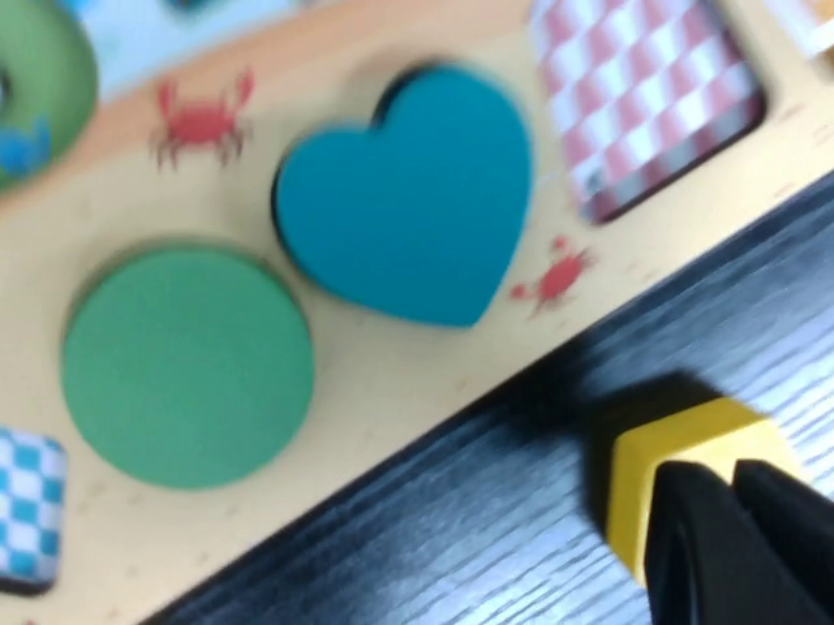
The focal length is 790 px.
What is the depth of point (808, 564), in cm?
9.4
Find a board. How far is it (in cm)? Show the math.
Position in the image: (143, 541)
Opposite edges: (218, 47), (456, 410)
Apparent span = √((456 − 218)² + (410 − 47)²) = 434 px
True span ≈ 6.3 cm
Distance = focal length × true span / apparent span = 790 × 6.3 / 434 = 11.5 cm
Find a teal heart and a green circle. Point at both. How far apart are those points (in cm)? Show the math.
Teal heart: pixel (400, 211), depth ≈ 10.9 cm
Green circle: pixel (189, 350), depth ≈ 10.8 cm
Offset across the image ≈ 3.5 cm
Depth offset = 10.9 − 10.8 = 0.1 cm
Distance = √(offset across the image² + depth offset²) = √(3.5² + 0.1²) = 3.5 cm
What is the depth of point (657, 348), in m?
0.14
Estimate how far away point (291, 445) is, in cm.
12.2
